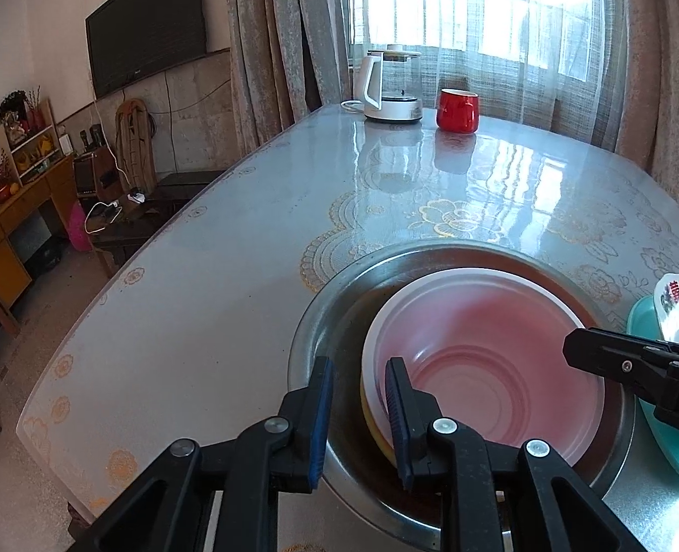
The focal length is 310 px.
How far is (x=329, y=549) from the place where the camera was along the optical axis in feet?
0.35

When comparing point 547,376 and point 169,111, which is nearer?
point 547,376

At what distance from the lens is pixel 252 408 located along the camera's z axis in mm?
168

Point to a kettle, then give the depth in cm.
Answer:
(387,82), 57.6 cm

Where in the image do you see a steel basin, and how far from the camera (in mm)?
[330, 299], 159 mm

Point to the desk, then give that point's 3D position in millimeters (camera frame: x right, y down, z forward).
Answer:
(217, 254), at (-118, -21, 284)

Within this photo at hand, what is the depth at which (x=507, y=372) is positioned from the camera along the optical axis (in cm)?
15.5

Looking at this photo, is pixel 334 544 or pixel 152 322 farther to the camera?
pixel 152 322

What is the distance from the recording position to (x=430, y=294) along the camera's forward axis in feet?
0.51

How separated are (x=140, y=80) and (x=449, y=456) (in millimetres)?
1917

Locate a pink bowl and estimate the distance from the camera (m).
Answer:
[488,329], 0.162 m

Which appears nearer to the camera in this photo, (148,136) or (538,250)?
(538,250)

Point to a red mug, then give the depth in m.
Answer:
(457, 110), 0.519 m

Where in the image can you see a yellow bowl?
[380, 439]

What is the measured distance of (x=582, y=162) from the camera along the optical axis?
48.9 centimetres

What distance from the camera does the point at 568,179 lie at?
409mm

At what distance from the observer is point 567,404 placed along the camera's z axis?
111mm

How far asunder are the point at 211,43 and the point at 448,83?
1.02m

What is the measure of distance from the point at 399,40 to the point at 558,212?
0.96 m

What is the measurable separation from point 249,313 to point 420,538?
0.19 metres

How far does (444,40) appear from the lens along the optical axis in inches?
32.88

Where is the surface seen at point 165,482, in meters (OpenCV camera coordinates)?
(-0.042, 0.048, 0.053)

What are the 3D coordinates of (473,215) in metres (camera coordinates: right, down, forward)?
(0.147, -0.068, 0.315)
